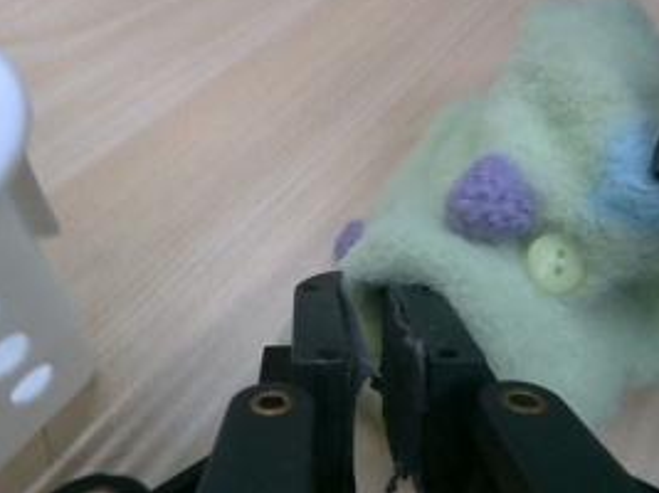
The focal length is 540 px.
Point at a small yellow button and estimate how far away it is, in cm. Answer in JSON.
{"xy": [554, 264], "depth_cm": 9.1}
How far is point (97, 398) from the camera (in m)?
0.13
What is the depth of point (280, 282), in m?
0.15
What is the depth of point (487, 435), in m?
0.06
